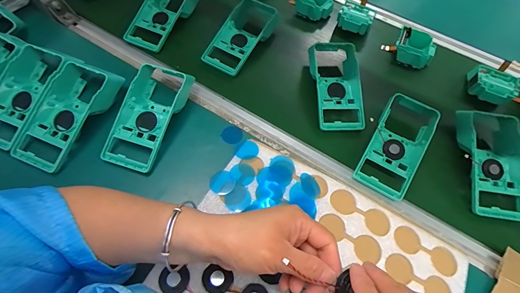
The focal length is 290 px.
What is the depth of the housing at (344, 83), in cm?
53.2
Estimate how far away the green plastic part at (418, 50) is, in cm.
60.4
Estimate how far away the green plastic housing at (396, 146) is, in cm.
47.4
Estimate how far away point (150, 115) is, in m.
0.44
